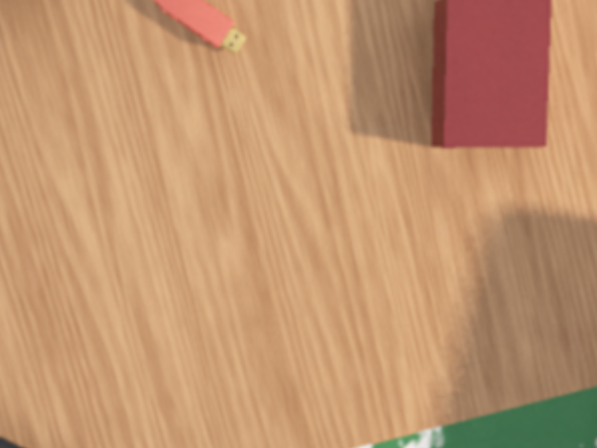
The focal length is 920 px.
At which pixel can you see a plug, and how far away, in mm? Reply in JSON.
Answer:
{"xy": [197, 17], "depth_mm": 351}

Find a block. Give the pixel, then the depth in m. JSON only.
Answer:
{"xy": [491, 71], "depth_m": 0.354}

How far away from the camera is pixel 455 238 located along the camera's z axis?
37.9cm

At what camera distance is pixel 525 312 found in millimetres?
385

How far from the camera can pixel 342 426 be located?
38.2 cm

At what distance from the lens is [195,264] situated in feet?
1.21

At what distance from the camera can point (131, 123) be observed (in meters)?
0.36

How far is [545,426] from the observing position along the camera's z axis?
15.41 inches
